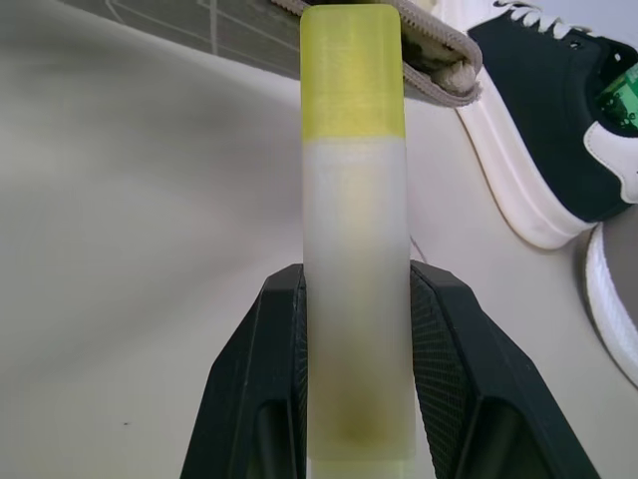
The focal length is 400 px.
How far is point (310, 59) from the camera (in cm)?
8.9
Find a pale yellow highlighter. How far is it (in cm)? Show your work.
Location: (355, 202)
Edges: (304, 243), (408, 241)
Size in pixels = √((408 − 304)² + (243 − 241)²) = 104 px
True size ≈ 2.3 cm
Depth = focal length × true size ÷ size in pixels = 400 × 2.3 ÷ 104 = 8.8 cm
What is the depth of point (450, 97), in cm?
11.6
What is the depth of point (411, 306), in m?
0.086
